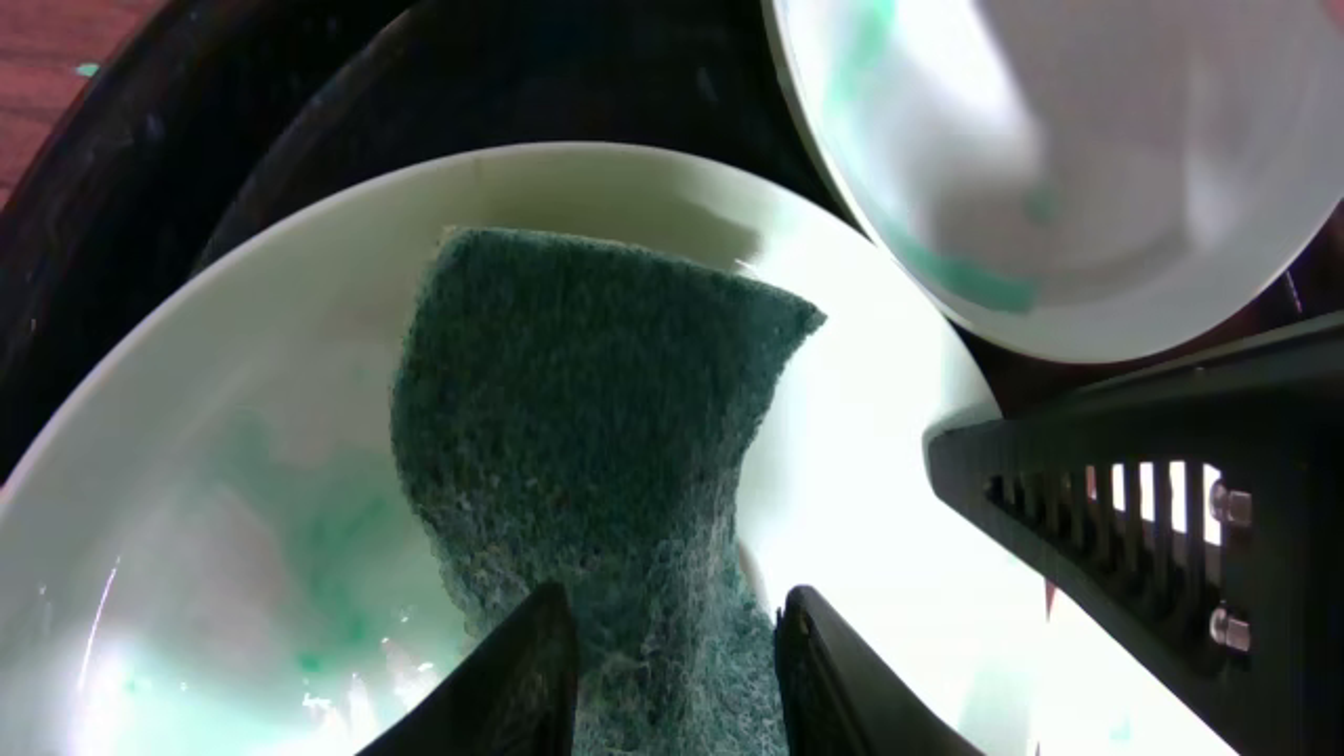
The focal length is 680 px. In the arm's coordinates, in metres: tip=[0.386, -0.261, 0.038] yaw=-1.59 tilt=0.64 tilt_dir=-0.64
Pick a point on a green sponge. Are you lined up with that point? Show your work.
Green sponge: pixel (591, 463)
Where the gripper would land if lowered vertically: (612, 578)
Gap right in the picture ≈ -0.005 m
Gap up in the picture ≈ 0.020 m
Picture right, in the arm's axes = (cos(yaw), sin(yaw)) = (cos(-1.59), sin(-1.59)) = (-0.019, -1.000)
Picture up, in the arm's axes = (-sin(yaw), cos(yaw)) = (1.000, -0.019)
Move = gap right × picture right + gap up × picture up = -0.005 × (-0.019, -1.000) + 0.020 × (1.000, -0.019) = (0.020, 0.005) m
New position = tip + move = (0.386, -0.261) + (0.020, 0.005) = (0.406, -0.256) m
Distance to move = √(0.020² + 0.005²) = 0.021 m
Lined up (within 0.02 m)? 0.021 ≥ 0.02, so no
